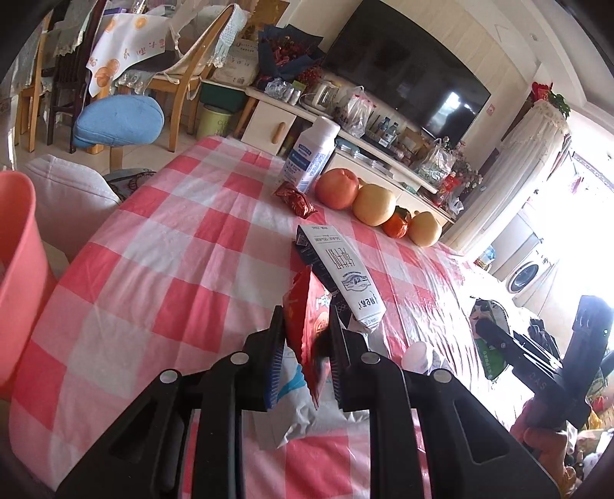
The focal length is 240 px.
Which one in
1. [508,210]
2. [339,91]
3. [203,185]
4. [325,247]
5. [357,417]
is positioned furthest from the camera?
[508,210]

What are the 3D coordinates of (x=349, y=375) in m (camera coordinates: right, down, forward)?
(0.014, 0.040, 0.071)

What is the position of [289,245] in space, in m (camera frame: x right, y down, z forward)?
(-0.023, -0.010, 0.293)

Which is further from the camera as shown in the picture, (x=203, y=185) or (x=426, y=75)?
(x=426, y=75)

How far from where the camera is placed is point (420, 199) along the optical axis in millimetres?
1575

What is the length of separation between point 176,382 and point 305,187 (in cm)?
36.4

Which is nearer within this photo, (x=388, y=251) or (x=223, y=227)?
(x=223, y=227)

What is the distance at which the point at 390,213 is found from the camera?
0.426 meters

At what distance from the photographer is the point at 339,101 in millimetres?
1249

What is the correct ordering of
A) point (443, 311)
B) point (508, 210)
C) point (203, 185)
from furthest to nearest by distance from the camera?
1. point (508, 210)
2. point (443, 311)
3. point (203, 185)

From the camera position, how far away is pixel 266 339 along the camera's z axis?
0.294ft

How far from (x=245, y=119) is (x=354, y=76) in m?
0.773

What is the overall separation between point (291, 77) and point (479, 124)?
1.562m

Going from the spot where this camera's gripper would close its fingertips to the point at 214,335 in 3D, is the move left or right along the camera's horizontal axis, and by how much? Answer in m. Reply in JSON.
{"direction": "left", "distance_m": 0.074}

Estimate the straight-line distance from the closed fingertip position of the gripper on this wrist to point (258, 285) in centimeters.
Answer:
10.8

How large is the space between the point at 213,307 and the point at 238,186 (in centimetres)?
20.6

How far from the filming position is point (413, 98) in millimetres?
1299

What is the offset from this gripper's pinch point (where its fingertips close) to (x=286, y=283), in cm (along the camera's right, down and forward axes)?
(-2.3, -0.4, 11.6)

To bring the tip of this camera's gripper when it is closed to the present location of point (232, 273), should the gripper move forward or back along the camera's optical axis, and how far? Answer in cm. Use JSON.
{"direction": "forward", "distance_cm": 9.1}

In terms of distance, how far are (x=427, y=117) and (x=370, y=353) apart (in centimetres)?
188.6

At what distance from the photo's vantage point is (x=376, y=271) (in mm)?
346

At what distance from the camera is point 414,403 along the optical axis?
0.063 metres

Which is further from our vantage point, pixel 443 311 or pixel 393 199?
pixel 393 199

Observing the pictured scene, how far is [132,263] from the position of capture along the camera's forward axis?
0.169 m

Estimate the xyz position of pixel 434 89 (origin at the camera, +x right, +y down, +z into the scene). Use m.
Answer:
(0.919, -1.198, 1.221)

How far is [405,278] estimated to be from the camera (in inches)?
14.84

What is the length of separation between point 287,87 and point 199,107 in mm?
618
